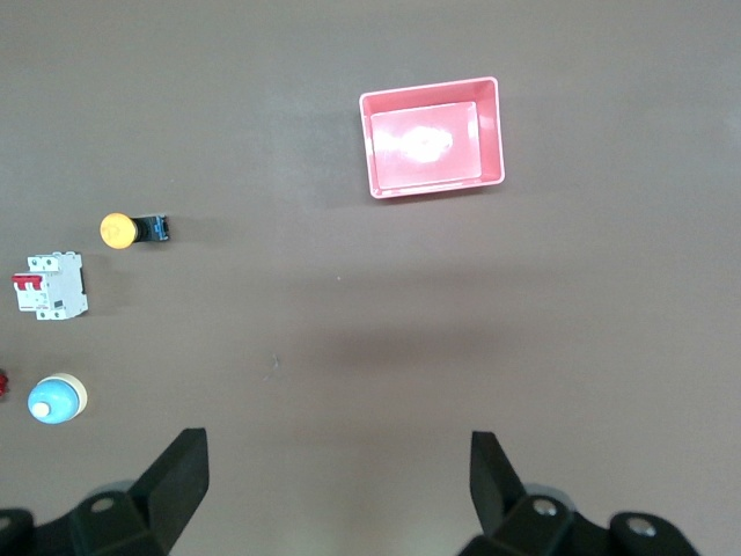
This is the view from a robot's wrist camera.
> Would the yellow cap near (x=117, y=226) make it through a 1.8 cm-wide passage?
No
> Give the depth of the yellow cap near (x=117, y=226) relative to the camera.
48.6 cm
